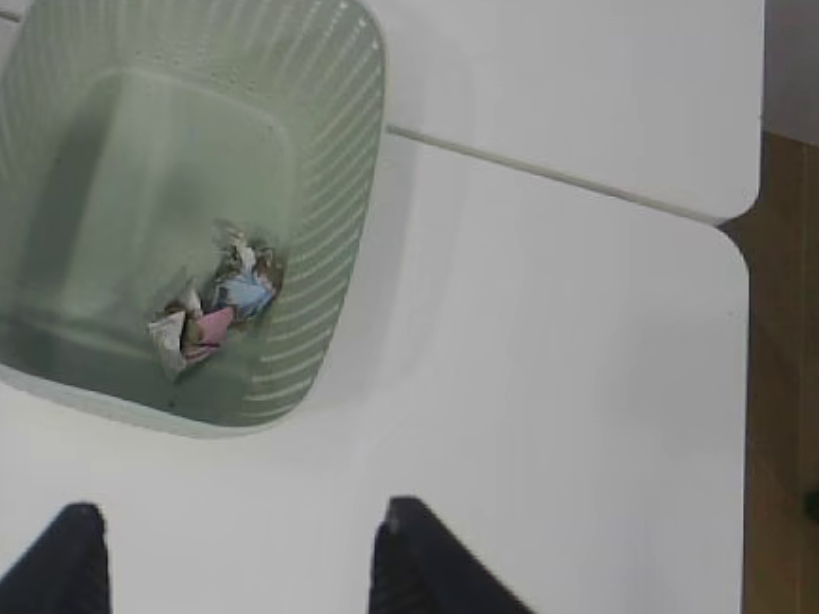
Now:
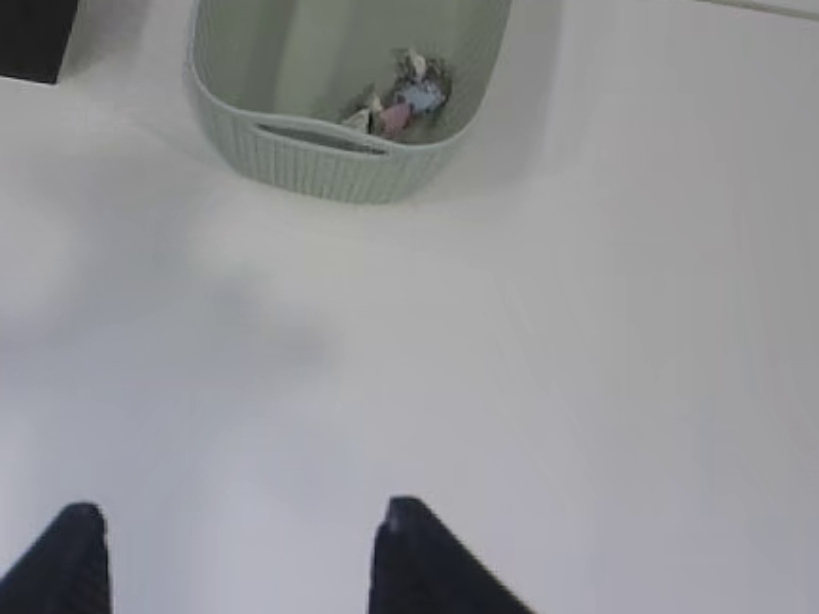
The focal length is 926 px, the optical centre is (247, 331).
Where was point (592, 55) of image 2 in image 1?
[442, 246]
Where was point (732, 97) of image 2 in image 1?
[585, 308]
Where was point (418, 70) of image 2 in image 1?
[246, 263]
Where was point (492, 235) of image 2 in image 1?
[319, 470]
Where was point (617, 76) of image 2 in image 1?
[467, 274]
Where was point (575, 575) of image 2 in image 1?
out of view
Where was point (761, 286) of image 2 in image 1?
[601, 541]
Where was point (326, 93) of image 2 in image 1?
[130, 276]
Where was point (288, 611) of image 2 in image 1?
out of view
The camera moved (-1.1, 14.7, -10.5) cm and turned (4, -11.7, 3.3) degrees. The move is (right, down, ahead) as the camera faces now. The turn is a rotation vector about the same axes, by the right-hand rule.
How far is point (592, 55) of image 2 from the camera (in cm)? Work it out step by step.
Match in image 1: (442, 246)
Lens distortion: small
With the camera's turn undone = (442, 246) rotated by (-4, 11.7, -3.3) degrees = (646, 290)
Parallax in y = 290 - 55 = 235 px
Pixels from centre = 290 - 331 = -41 px
Depth = (focal length * move down - pixels from centre * move ahead) / parallax = (926 * 14.7 - (-41) * (-10.5)) / 235 = (13612.2 - 430.5) / 235 = 13181.7 / 235 = 56.1 cm
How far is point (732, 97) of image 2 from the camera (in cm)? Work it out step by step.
Match in image 1: (585, 308)
Lens distortion: small
With the camera's turn undone = (585, 308) rotated by (-4, 11.7, -3.3) degrees = (820, 347)
Parallax in y = 347 - 97 = 250 px
Pixels from centre = 347 - 331 = 16 px
Depth = (focal length * move down - pixels from centre * move ahead) / parallax = (926 * 14.7 - 16 * (-10.5)) / 250 = (13612.2 - (-168)) / 250 = 13780.2 / 250 = 55.1 cm
